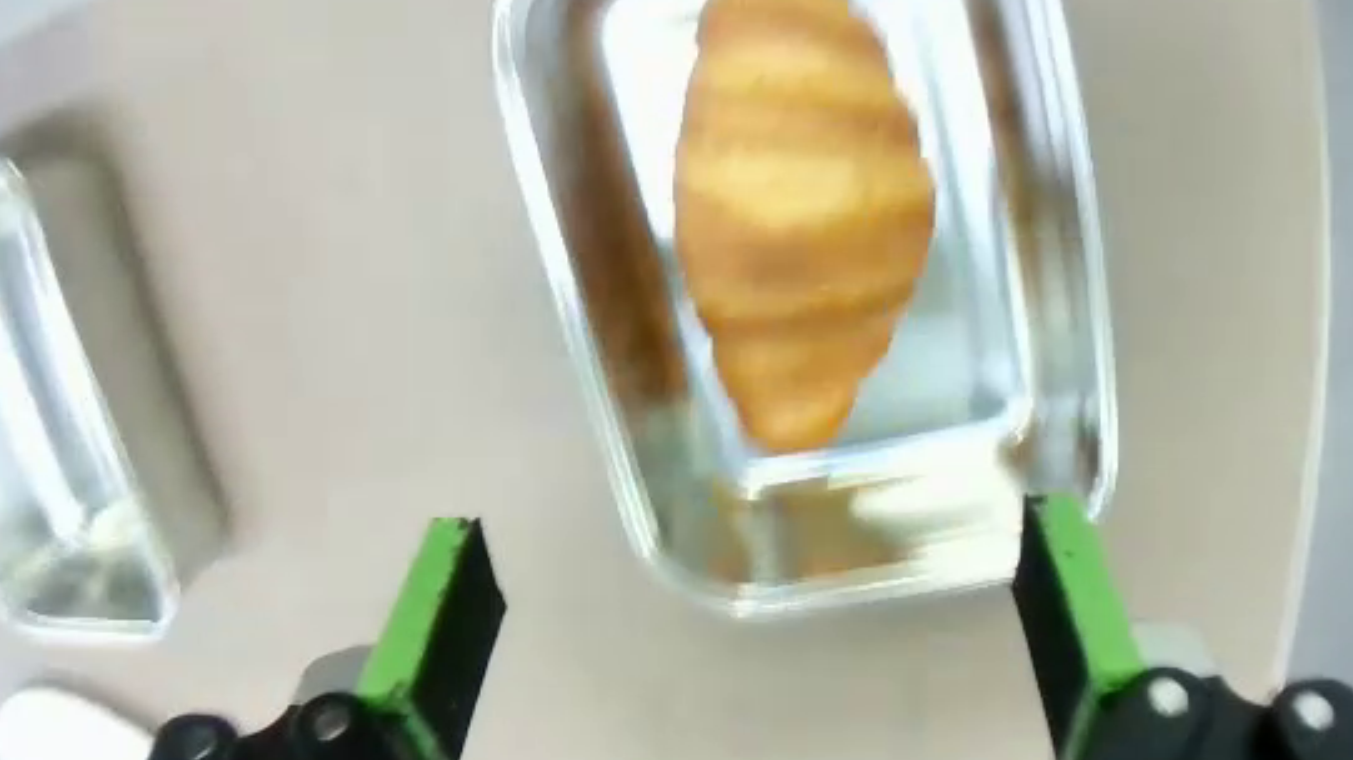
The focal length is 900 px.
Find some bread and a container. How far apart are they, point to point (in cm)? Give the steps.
Bread: pixel (804, 231), depth: about 20.9 cm
Container: pixel (558, 253), depth: about 21.0 cm
Gap across the image: about 5.8 cm
Depth gap = 21.0 - 20.9 = 0.1 cm
Total distance = sqrt(gap across the image^2 + depth gap^2) = sqrt(5.8^2 + 0.1^2) = 5.8 cm
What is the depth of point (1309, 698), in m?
0.080
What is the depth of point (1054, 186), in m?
0.211
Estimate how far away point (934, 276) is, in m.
0.263
